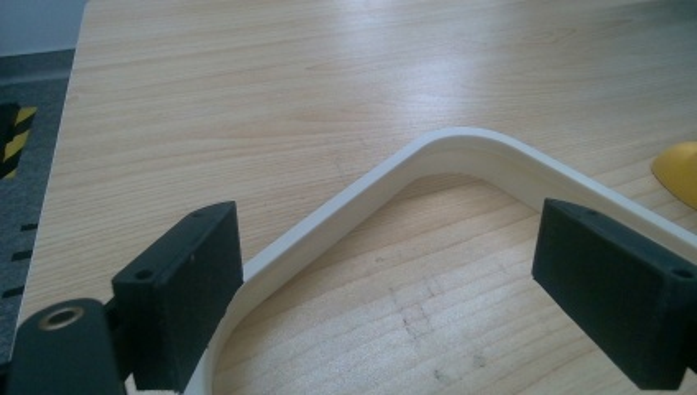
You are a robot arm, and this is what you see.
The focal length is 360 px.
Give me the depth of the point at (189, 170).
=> That's 7.7 inches.
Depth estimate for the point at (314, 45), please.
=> Roughly 11.3 inches.
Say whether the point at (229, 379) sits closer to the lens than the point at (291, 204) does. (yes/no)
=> Yes.
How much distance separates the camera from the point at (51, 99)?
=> Close to 45.9 inches.
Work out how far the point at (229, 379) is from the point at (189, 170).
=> Somewhere around 4.5 inches.
